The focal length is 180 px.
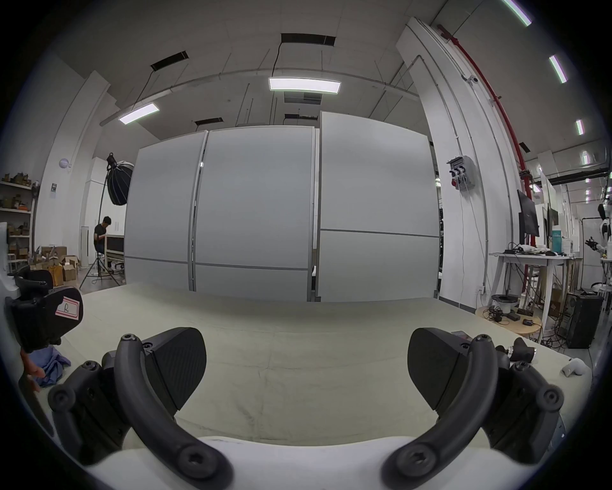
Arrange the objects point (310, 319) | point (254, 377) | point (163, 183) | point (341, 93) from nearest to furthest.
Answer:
point (254, 377)
point (310, 319)
point (163, 183)
point (341, 93)

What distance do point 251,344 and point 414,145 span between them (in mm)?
2024

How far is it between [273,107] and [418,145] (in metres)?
5.790

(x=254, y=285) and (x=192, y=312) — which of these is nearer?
(x=192, y=312)

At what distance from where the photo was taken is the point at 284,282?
53.60 inches

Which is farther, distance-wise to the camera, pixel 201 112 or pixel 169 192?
pixel 201 112

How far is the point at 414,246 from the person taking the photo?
1.410 meters

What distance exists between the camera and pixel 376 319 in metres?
0.708

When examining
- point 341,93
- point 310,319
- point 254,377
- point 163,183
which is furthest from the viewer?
point 341,93

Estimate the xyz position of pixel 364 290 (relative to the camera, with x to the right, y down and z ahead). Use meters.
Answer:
(0.470, 0.356, 1.375)

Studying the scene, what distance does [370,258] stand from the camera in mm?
1380

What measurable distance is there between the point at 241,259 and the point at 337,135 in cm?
131.2

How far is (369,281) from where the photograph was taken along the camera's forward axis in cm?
137.9

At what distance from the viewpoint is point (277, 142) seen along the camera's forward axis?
1364mm

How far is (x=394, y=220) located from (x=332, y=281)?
0.728 metres

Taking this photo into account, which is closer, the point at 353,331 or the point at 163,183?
the point at 353,331

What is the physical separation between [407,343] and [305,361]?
1.121 ft

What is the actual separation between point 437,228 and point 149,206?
2762 mm

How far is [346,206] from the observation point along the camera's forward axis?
54.19 inches

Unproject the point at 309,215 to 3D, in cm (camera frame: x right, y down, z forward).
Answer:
(3.0, -22.7, 137.5)

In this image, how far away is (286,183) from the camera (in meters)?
1.367

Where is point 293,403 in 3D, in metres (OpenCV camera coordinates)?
(-0.026, 0.316, 0.273)

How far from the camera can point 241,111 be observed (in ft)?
16.834
